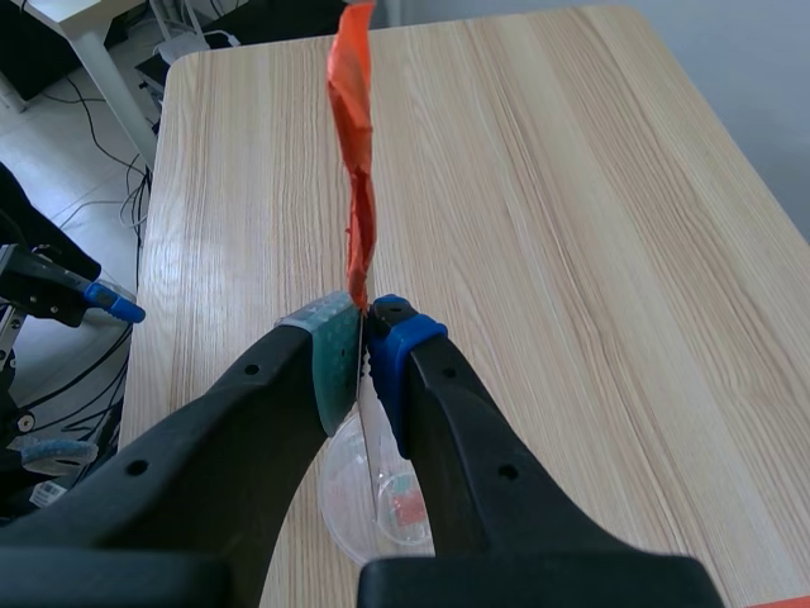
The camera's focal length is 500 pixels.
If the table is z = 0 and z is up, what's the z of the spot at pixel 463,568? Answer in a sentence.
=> Its height is 32 centimetres.
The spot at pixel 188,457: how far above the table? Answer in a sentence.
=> Its height is 30 centimetres.
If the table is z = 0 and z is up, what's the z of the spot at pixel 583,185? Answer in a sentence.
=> Its height is 0 centimetres.
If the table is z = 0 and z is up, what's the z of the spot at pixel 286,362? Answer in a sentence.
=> Its height is 29 centimetres.
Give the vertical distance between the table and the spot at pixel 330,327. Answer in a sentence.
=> It's 28 centimetres up.
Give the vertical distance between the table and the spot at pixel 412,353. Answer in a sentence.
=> It's 28 centimetres up.
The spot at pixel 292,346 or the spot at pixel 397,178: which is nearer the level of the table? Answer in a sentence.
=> It's the spot at pixel 397,178.
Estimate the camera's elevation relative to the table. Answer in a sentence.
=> The camera is at 37 centimetres.
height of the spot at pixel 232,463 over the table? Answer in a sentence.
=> Its height is 29 centimetres.
